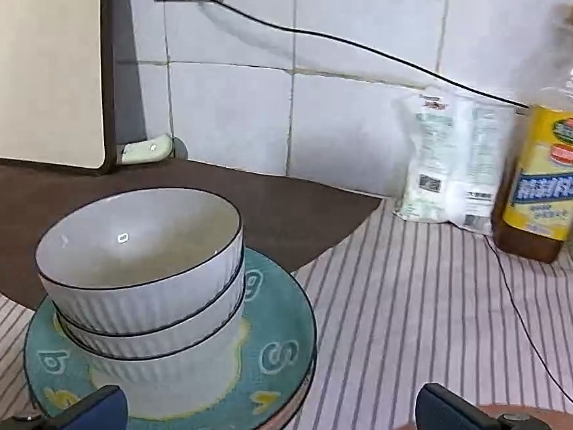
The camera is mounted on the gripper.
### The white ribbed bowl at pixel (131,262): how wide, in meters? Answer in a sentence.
The true width of the white ribbed bowl at pixel (131,262) is 0.117 m.

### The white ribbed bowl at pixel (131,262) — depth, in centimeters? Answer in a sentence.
Along the camera's viewing axis, the white ribbed bowl at pixel (131,262) is 31.4 cm out.

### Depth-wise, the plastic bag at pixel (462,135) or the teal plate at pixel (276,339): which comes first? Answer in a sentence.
Looking at the plastic bag at pixel (462,135) and the teal plate at pixel (276,339), the camera sits closer to the teal plate.

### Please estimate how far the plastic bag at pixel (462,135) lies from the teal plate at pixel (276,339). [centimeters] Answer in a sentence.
The plastic bag at pixel (462,135) and the teal plate at pixel (276,339) sit about 29.2 cm from each other.

